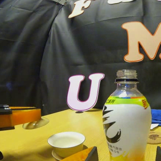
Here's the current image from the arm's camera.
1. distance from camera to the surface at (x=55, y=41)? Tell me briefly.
Seen from the camera, the surface at (x=55, y=41) lies at a depth of 964 millimeters.
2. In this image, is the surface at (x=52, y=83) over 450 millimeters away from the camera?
Yep
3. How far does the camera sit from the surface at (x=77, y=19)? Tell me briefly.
Seen from the camera, the surface at (x=77, y=19) lies at a depth of 960 millimeters.
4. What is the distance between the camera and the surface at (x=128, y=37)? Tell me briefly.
In camera coordinates, the surface at (x=128, y=37) has a depth of 679 millimeters.
